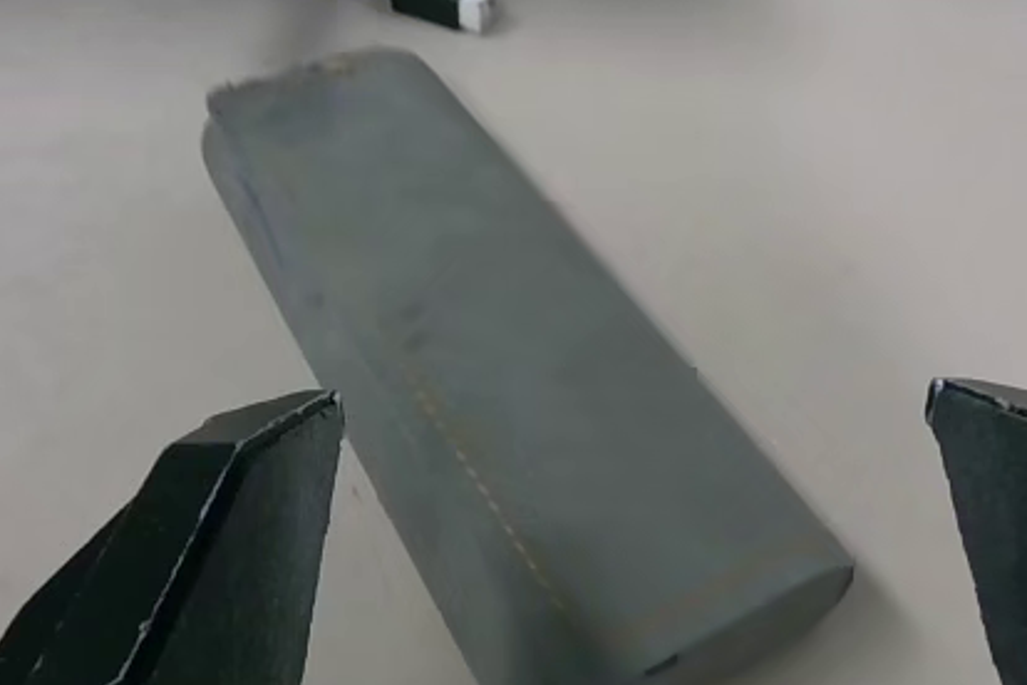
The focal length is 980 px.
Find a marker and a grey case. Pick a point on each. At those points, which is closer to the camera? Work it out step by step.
Marker: pixel (462, 3), depth ≈ 24.9 cm
Grey case: pixel (611, 549), depth ≈ 12.9 cm
Compare the depths: 12.9 < 24.9
Closer to the camera: grey case
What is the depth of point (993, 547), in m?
0.09
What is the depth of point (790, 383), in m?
0.18
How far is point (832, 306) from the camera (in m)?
0.20
